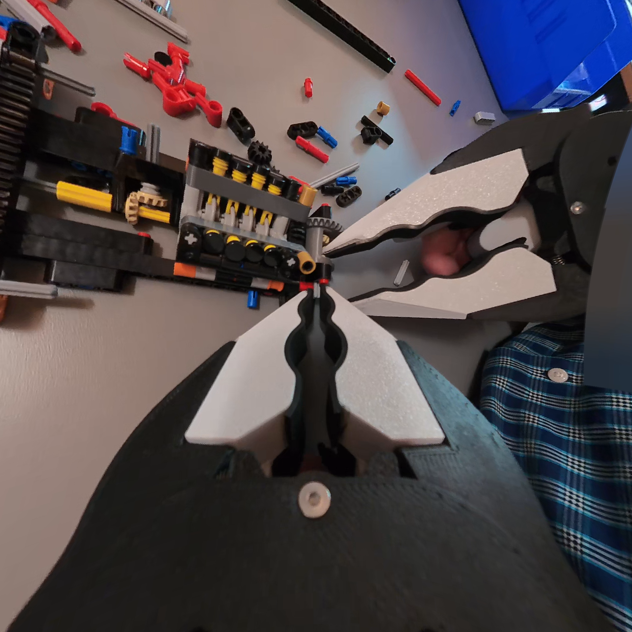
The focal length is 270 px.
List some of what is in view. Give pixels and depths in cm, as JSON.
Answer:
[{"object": "long black beam", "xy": [342, 34], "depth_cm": 20.5}, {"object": "partly built Lego model", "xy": [239, 219], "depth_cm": 11.8}, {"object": "grey gear", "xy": [323, 224], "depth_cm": 13.5}, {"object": "blue bin", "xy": [547, 44], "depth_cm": 29.0}, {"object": "short grey axle", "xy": [401, 272], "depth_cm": 19.2}]

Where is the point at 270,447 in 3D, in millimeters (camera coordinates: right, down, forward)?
(-12, 35, 70)

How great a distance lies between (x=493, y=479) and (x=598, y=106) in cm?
161.2

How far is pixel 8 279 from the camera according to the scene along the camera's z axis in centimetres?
9.4

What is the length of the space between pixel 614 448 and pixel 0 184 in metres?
0.297

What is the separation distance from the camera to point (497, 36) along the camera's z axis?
0.318 meters

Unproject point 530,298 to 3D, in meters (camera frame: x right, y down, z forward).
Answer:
(0.100, -0.008, 0.124)

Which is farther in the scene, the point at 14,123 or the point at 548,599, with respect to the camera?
the point at 14,123

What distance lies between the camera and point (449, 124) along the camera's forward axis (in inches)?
10.69

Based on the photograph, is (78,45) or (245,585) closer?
(245,585)

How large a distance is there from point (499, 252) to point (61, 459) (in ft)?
0.643

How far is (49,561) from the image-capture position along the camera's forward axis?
0.088 m

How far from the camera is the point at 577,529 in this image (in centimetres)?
13.6

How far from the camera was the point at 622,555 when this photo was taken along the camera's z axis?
0.407 ft

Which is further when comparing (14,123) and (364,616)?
(14,123)

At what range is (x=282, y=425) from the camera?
6.9 cm

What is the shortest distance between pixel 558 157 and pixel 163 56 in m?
0.194

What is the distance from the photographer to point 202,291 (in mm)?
126
